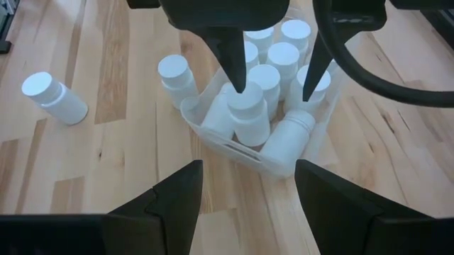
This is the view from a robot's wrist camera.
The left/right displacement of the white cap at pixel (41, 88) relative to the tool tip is 0.232 m to the left.
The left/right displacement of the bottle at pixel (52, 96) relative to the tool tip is 0.226 m to the left.
